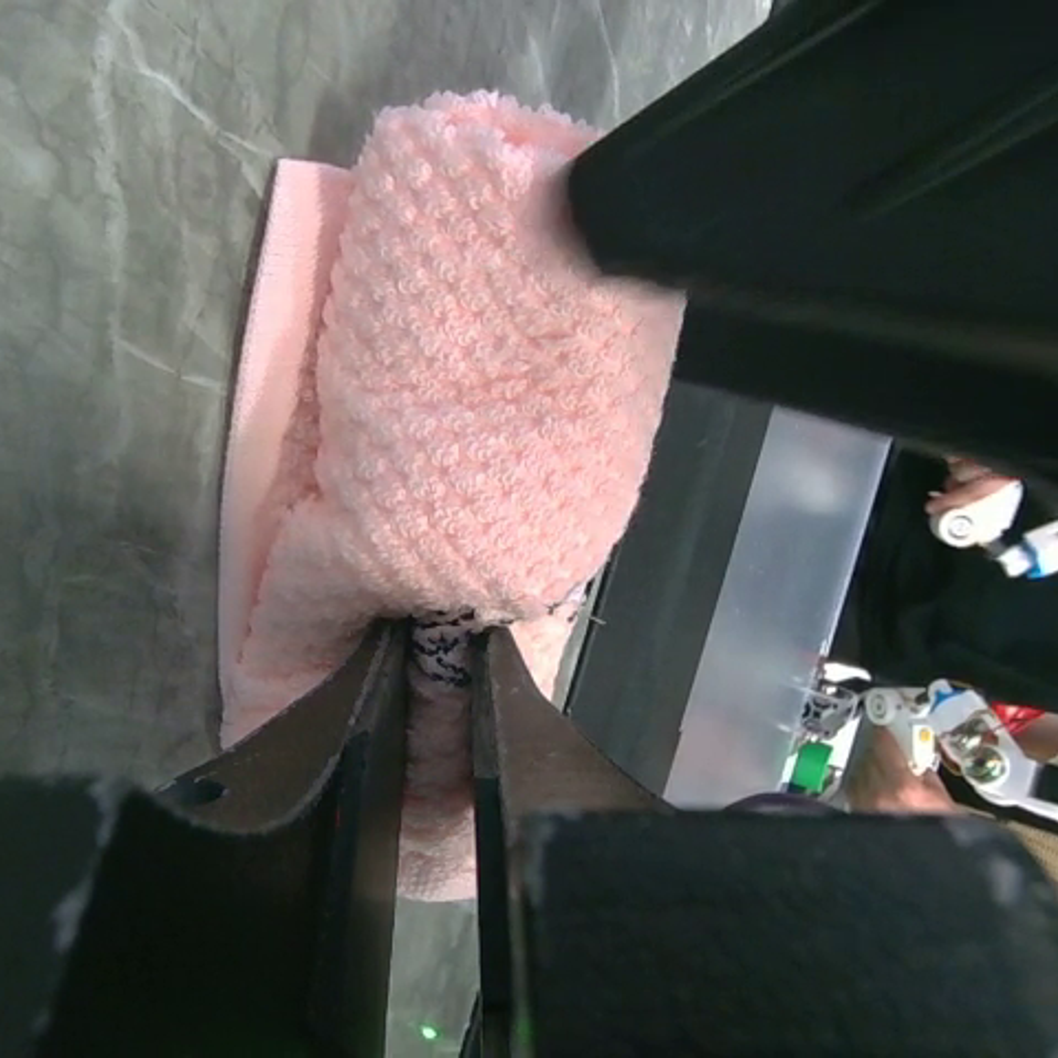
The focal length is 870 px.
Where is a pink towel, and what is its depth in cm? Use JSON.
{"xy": [448, 391], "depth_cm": 12.4}
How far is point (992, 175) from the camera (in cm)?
8.9
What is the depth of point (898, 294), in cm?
9.2
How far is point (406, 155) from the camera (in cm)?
11.8
